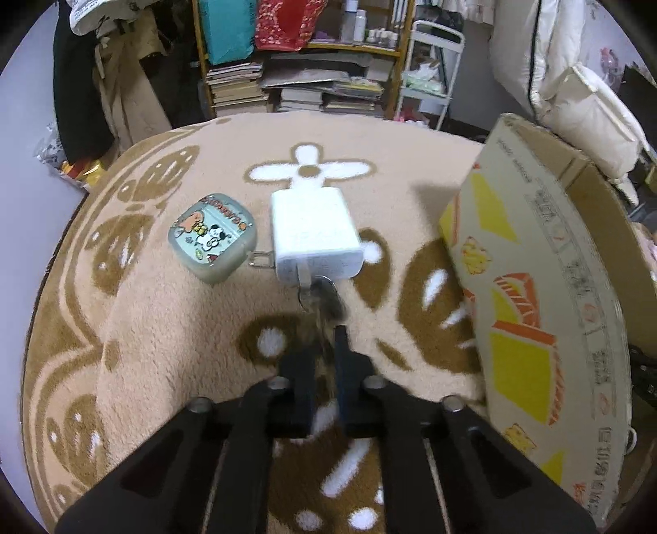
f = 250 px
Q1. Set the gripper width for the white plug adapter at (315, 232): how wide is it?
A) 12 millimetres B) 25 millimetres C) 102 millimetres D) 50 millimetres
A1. D) 50 millimetres

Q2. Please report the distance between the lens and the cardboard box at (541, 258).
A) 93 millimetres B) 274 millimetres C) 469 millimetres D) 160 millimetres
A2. A) 93 millimetres

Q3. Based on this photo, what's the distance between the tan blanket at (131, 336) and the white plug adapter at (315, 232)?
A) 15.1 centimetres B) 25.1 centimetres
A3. A) 15.1 centimetres

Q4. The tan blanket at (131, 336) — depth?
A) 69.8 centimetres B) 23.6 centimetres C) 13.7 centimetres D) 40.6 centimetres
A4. C) 13.7 centimetres

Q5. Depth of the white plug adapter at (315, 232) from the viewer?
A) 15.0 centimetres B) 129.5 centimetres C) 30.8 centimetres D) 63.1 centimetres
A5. A) 15.0 centimetres

